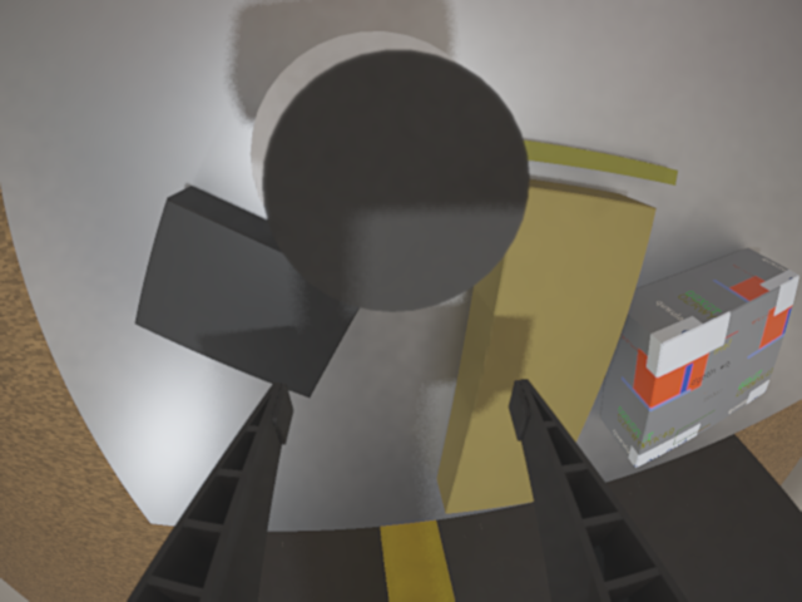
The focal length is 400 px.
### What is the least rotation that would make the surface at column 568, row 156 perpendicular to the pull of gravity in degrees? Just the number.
0

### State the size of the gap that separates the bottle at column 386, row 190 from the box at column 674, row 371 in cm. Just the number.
14.0

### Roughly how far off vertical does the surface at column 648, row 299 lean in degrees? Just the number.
0

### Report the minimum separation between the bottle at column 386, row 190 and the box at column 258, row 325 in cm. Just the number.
2.6

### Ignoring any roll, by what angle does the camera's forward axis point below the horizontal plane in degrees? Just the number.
63

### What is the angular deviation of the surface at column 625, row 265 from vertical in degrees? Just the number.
90

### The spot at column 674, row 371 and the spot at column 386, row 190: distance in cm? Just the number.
21.1

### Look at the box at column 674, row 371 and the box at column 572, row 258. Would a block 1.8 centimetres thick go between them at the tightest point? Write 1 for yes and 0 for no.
0

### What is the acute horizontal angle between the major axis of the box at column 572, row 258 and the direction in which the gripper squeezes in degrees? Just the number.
85

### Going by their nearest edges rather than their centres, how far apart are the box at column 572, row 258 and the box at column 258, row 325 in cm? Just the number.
5.4

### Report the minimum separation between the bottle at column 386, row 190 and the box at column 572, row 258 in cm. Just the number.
3.5

